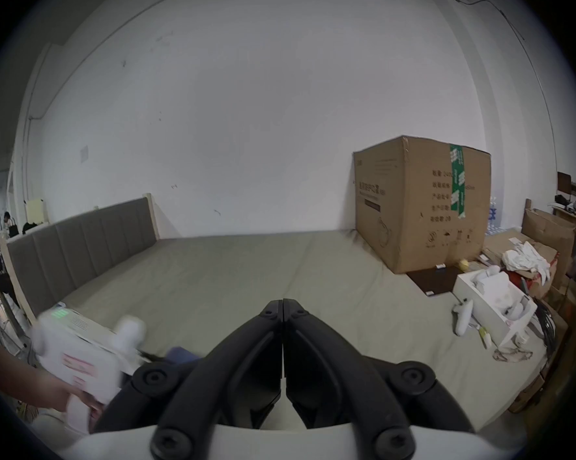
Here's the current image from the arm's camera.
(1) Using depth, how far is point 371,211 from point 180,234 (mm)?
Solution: 1322 mm.
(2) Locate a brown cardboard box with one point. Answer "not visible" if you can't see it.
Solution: 421,205
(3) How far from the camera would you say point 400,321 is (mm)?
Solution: 392 mm.
